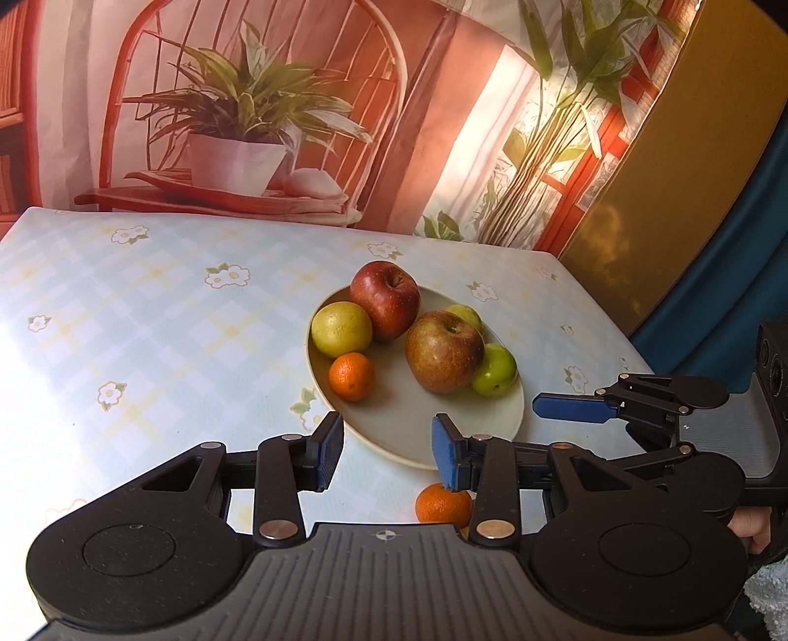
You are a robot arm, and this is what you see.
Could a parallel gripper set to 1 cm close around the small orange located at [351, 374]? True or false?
false
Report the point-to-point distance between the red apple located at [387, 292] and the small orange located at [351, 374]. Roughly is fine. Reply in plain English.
Measured point to point, the red apple located at [387, 292] and the small orange located at [351, 374] are 8 cm apart.
